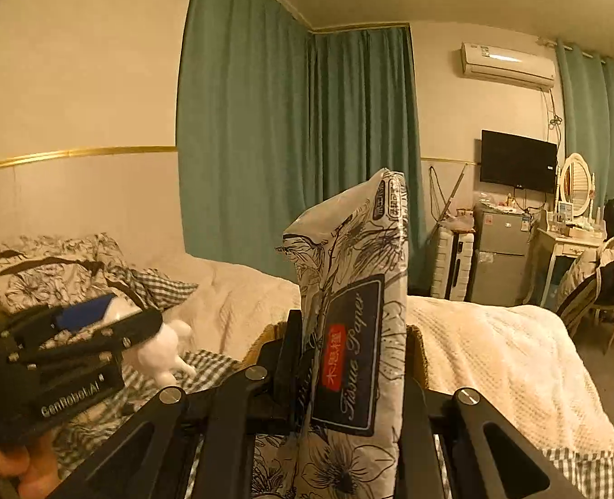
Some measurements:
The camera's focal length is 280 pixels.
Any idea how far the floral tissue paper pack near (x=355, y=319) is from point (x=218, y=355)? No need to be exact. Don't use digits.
Five hundred thirty-four millimetres
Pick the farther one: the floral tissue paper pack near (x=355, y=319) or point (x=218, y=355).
Point (x=218, y=355)
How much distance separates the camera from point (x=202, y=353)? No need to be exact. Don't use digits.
Five hundred thirty-two millimetres
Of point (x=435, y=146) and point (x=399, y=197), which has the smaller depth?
Point (x=399, y=197)
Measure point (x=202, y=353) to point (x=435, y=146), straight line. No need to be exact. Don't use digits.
Two thousand one hundred thirty-seven millimetres
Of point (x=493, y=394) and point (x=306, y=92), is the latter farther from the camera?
Yes
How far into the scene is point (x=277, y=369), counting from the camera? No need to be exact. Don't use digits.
Eighty-five millimetres
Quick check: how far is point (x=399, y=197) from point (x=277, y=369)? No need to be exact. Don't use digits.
Sixty-eight millimetres
